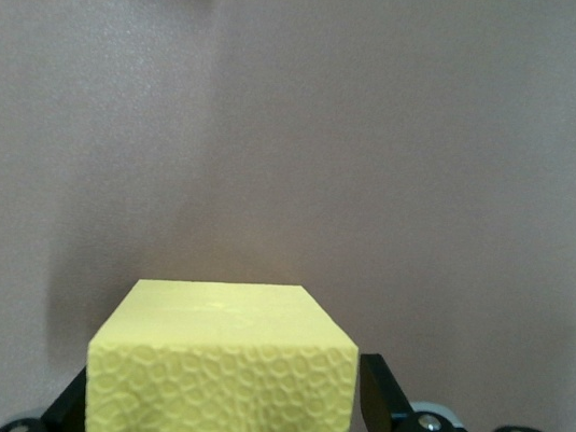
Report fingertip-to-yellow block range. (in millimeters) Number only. 74
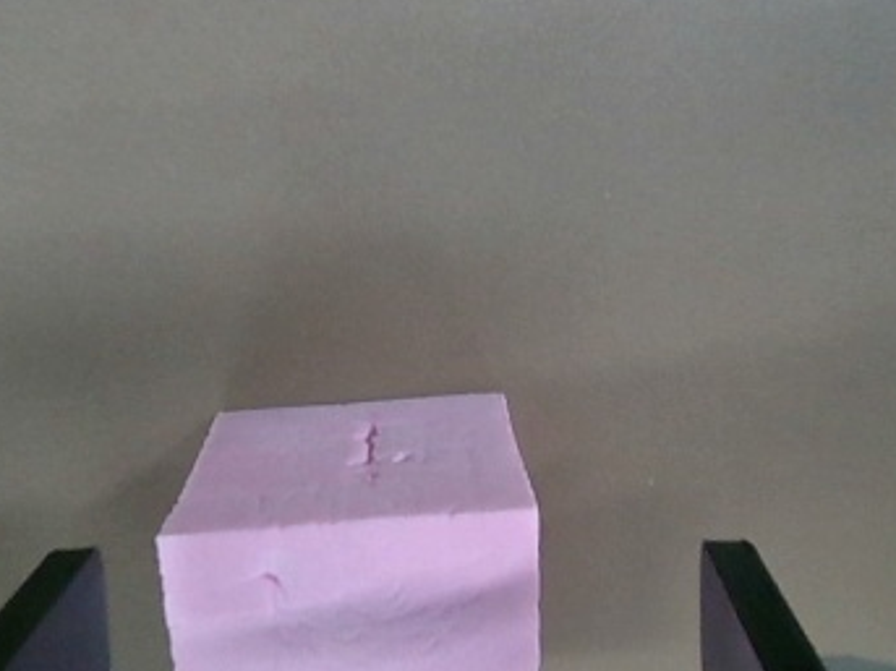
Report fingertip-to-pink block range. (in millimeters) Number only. 11
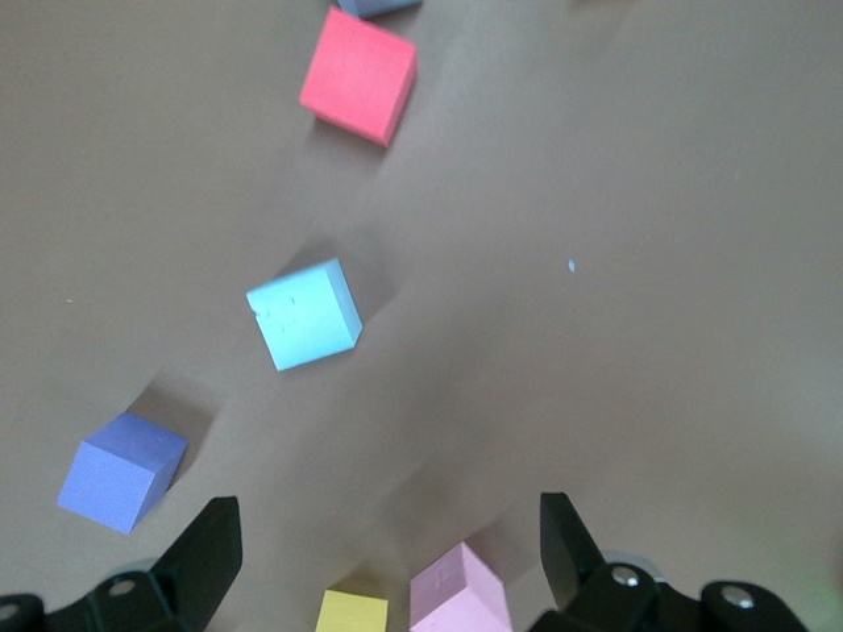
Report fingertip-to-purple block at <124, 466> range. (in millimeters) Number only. 316
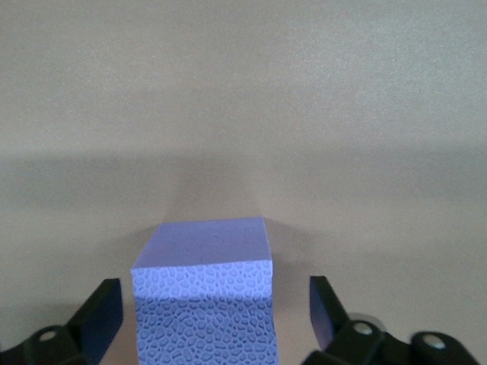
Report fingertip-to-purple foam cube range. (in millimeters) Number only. 39
